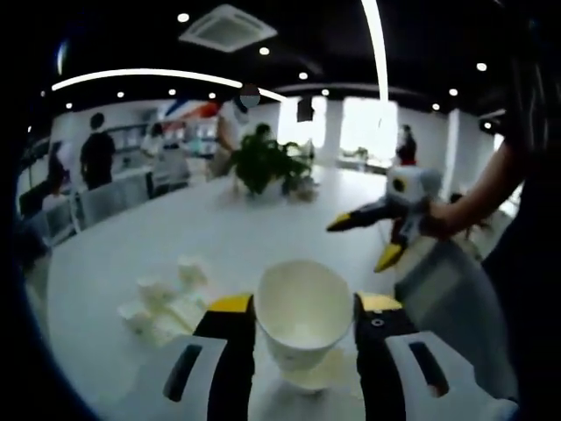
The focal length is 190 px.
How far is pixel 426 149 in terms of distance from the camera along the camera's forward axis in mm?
4032

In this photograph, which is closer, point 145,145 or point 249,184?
point 249,184

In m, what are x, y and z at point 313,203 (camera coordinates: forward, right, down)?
(0.869, 0.067, -0.058)

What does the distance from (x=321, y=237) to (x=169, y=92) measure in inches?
214.07

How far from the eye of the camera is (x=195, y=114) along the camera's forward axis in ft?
13.68

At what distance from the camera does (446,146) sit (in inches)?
147.07

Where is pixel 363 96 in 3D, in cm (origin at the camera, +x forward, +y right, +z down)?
(430.3, 182.4, -338.4)

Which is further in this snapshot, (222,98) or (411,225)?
(222,98)

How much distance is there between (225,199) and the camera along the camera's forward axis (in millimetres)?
863

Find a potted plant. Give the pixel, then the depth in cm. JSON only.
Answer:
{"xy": [267, 165], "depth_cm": 75.7}

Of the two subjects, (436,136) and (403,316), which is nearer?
(403,316)

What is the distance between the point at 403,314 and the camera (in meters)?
0.08

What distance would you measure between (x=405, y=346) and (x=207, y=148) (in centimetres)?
553.1

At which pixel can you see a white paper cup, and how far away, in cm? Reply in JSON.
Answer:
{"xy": [302, 324], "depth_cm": 9.0}

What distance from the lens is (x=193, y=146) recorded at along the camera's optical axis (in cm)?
404.8

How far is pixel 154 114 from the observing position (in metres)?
3.13

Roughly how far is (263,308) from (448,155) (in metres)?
5.68

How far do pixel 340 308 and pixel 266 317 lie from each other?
0.04 meters

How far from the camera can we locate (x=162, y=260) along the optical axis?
0.39 meters
